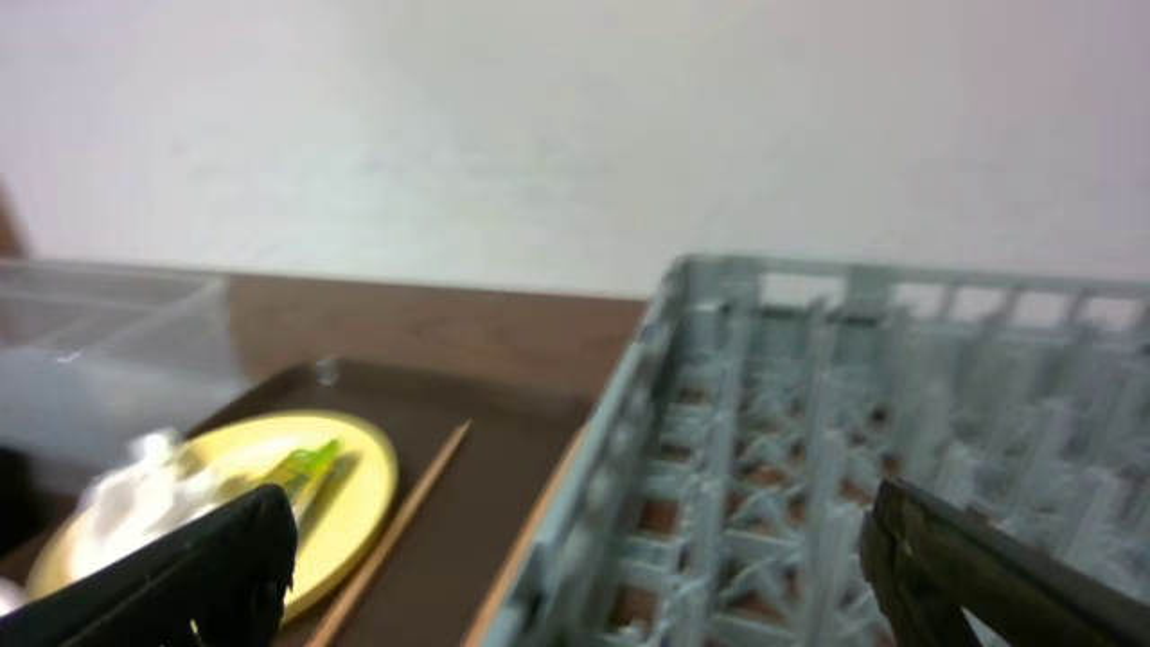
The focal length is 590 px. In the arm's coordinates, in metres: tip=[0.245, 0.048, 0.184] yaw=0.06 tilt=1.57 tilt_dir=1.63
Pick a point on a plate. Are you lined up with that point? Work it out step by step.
Plate: pixel (245, 446)
Spot straight below the gripper: below the picture
Error right in the picture ≈ -0.246 m
Error up in the picture ≈ 0.264 m
Picture right, in the arm's axes = (cos(yaw), sin(yaw)) = (cos(0.06), sin(0.06)) = (0.998, 0.060)
Picture up, in the arm's axes = (-sin(yaw), cos(yaw)) = (-0.060, 0.998)
Move = error right × picture right + error up × picture up = -0.246 × (0.998, 0.060) + 0.264 × (-0.060, 0.998) = (-0.261, 0.249) m
New position = tip + move = (0.245, 0.048) + (-0.261, 0.249) = (-0.016, 0.297) m
Distance to move = √((-0.261)² + 0.249²) = 0.361 m
Lined up (within 0.02 m)? 0.361 ≥ 0.02, so no
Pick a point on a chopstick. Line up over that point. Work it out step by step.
Chopstick: pixel (342, 610)
Spot straight below the gripper: below the picture
Error right in the picture ≈ -0.132 m
Error up in the picture ≈ 0.136 m
Picture right, in the arm's axes = (cos(yaw), sin(yaw)) = (cos(0.06), sin(0.06)) = (0.998, 0.060)
Picture up, in the arm's axes = (-sin(yaw), cos(yaw)) = (-0.060, 0.998)
Move = error right × picture right + error up × picture up = -0.132 × (0.998, 0.060) + 0.136 × (-0.060, 0.998) = (-0.140, 0.128) m
New position = tip + move = (0.245, 0.048) + (-0.140, 0.128) = (0.105, 0.176) m
Distance to move = √((-0.140)² + 0.128²) = 0.190 m
Lined up already (within 0.02 m)? 0.190 ≥ 0.02, so no
